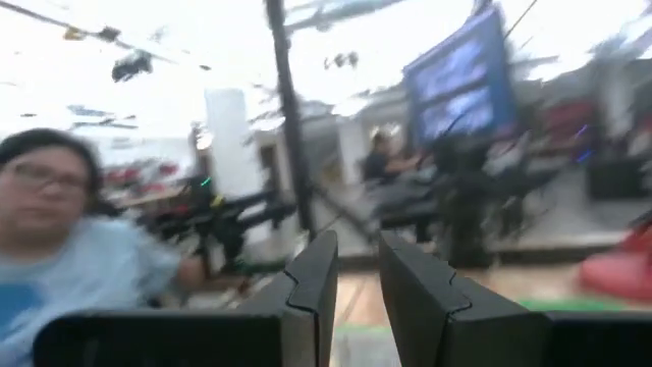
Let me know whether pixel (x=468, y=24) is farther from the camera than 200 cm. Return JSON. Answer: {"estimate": false}
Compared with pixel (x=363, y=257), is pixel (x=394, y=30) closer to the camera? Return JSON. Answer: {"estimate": false}
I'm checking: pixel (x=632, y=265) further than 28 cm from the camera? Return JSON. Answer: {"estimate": true}
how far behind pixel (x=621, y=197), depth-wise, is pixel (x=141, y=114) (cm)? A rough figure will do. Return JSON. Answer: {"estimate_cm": 70}
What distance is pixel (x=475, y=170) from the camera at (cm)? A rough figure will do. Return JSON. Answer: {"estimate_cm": 61}
